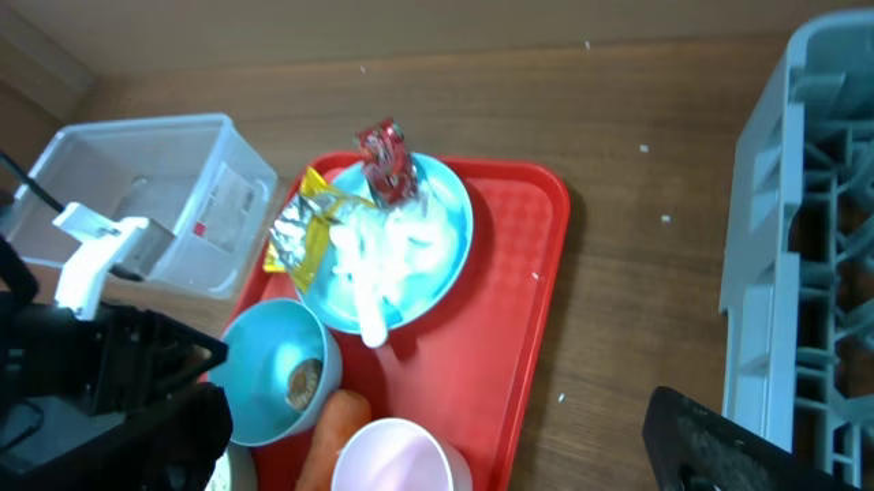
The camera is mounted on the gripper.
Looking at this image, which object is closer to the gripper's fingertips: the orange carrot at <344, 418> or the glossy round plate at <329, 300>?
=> orange carrot
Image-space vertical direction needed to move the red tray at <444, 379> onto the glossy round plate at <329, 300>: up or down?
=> up
